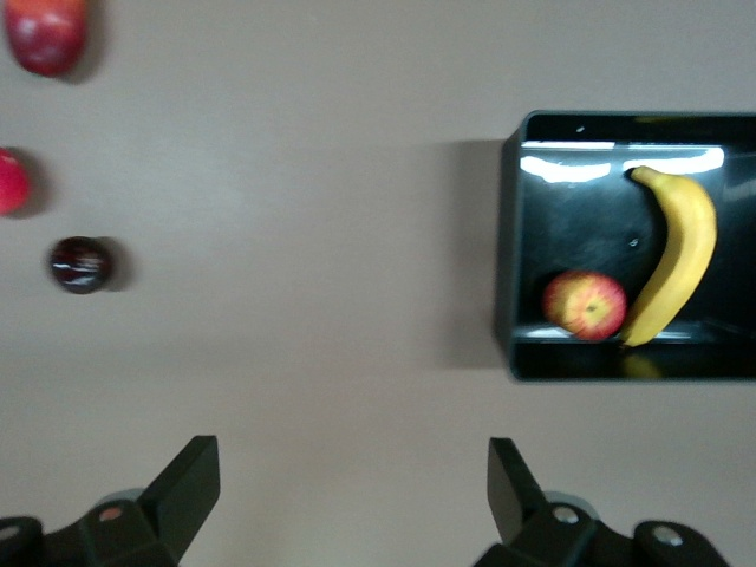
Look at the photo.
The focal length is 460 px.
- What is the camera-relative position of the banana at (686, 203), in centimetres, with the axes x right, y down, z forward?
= 30.7, -8.5, 45.7
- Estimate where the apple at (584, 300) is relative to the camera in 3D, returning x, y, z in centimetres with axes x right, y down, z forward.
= 19.6, 1.2, 44.3
